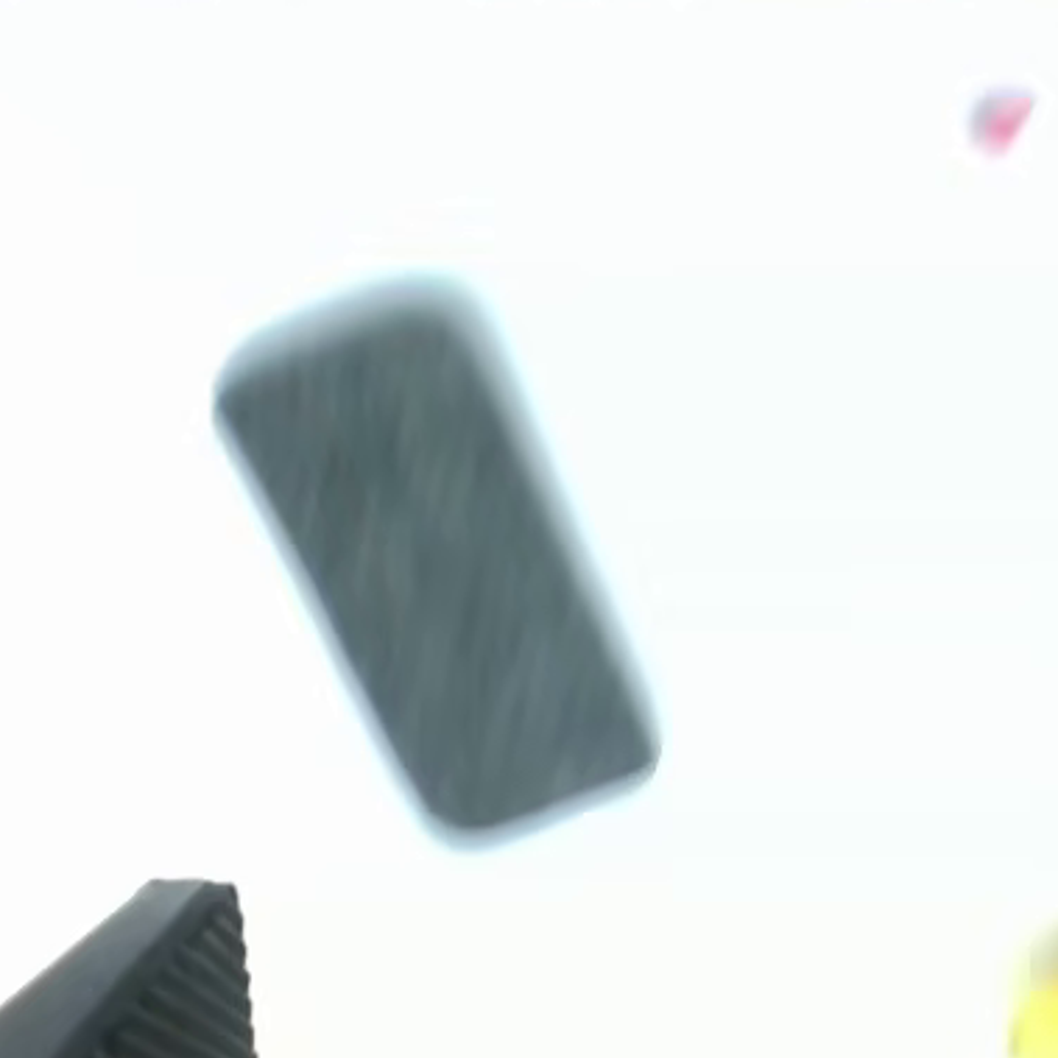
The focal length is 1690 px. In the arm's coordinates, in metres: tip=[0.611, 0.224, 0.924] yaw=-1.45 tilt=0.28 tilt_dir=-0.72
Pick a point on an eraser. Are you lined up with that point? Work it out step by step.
Eraser: at (436, 556)
Where the gripper would land: (485, 452)
Offset right in the picture ≈ -0.009 m
Offset up in the picture ≈ -0.019 m
Picture right, in the arm's axes = (cos(yaw), sin(yaw)) = (cos(-1.45), sin(-1.45)) = (0.121, -0.993)
Picture up, in the arm's axes = (-sin(yaw), cos(yaw)) = (0.993, 0.121)
Move = offset right × picture right + offset up × picture up = -0.009 × (0.121, -0.993) + (-0.019) × (0.993, 0.121) = (-0.020, 0.007) m
Target = tip + move = (0.611, 0.224) + (-0.020, 0.007) = (0.591, 0.231) m
Distance to move = √((-0.020)² + 0.007²) = 0.021 m
Lined up (within 0.02 m)? 0.021 ≥ 0.02, so no
